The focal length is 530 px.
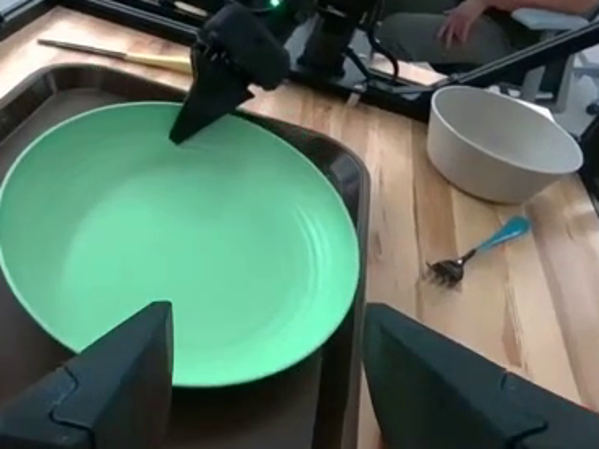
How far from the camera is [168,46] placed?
2.362 ft

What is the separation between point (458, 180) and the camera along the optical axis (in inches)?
25.07

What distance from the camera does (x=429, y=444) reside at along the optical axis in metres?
0.080

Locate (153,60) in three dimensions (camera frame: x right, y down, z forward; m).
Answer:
(-0.189, -0.211, 0.663)

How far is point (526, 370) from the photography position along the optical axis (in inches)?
17.68

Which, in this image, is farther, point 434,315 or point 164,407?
point 434,315

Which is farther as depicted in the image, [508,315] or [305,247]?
[508,315]

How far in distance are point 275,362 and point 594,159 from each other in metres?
0.617

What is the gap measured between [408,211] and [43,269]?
0.383 meters

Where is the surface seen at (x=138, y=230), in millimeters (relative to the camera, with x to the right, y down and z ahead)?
(-119, 5, 377)

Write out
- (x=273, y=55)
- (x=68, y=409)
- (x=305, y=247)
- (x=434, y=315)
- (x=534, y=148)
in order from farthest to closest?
(x=534, y=148)
(x=434, y=315)
(x=305, y=247)
(x=273, y=55)
(x=68, y=409)

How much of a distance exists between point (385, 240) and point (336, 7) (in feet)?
1.041

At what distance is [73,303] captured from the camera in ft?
1.043

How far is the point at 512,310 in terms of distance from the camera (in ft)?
1.653

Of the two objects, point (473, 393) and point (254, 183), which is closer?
point (473, 393)

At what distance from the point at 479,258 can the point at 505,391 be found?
0.505 m

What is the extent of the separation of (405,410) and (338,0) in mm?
644

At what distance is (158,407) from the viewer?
0.280 ft

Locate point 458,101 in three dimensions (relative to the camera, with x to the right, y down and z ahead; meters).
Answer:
(0.199, -0.156, 0.706)

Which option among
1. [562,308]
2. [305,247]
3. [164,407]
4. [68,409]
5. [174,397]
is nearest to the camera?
[68,409]

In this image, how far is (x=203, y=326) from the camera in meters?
0.344

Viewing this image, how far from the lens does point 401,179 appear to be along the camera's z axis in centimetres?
62.8

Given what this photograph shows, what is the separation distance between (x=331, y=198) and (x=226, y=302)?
4.71 inches
